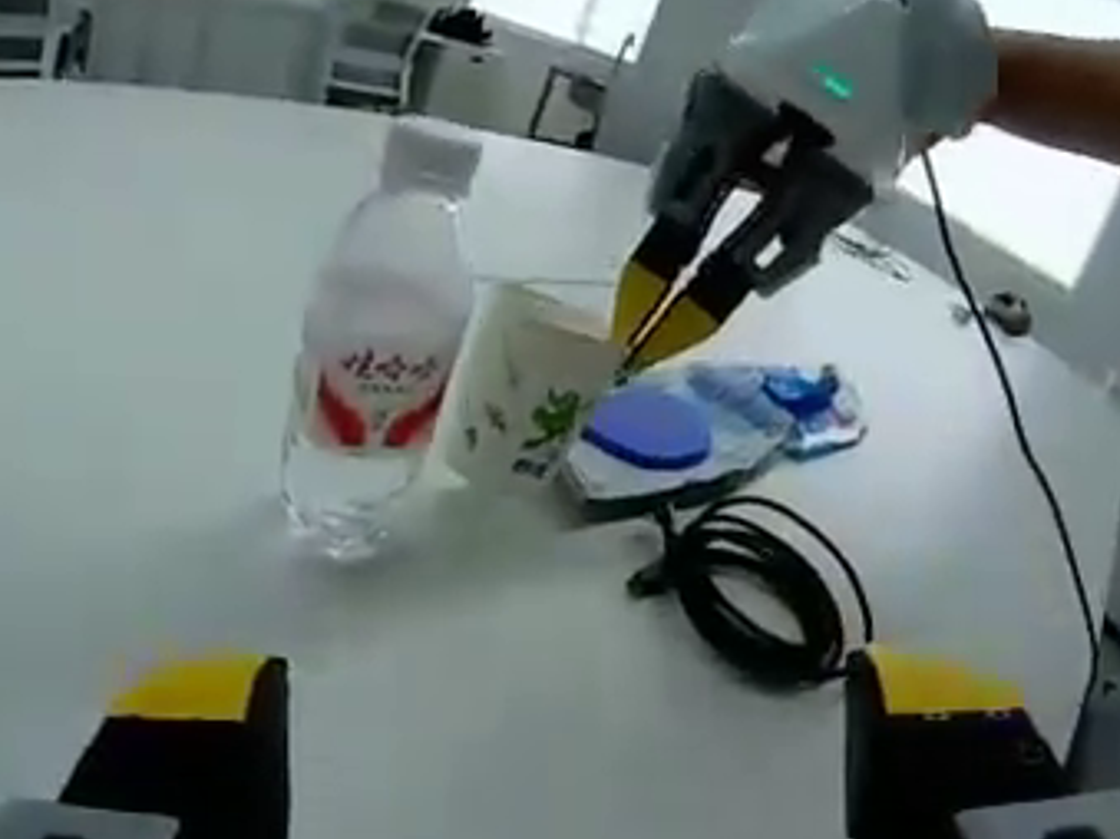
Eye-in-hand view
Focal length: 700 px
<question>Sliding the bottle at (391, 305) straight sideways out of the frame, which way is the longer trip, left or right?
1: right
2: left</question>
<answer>1</answer>
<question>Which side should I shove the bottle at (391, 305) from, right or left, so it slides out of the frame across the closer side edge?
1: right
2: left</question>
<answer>1</answer>
